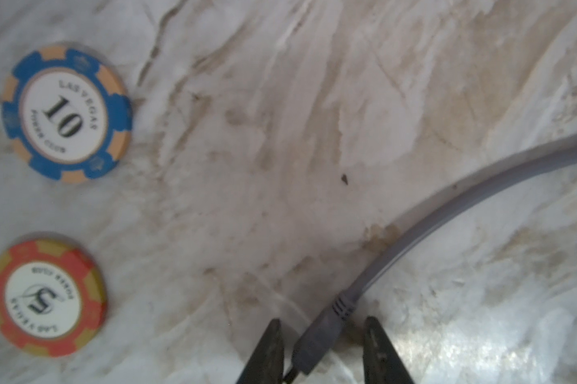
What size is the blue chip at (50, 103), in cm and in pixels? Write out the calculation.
True size ≈ 4.2 cm
Edges: (9, 76), (123, 152)
Apparent size = sqrt((123 - 9)^2 + (152 - 76)^2) = 137 px
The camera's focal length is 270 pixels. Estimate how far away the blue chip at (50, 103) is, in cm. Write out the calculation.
Distance = focal length * true size / apparent size = 270 * 4.2 / 137 = 8.3 cm
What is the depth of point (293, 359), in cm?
8.9
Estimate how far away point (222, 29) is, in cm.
8.7
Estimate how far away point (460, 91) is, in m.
0.09
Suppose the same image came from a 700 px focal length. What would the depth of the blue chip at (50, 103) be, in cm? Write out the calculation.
Distance = focal length * true size / apparent size = 700 * 4.2 / 137 = 21.5 cm
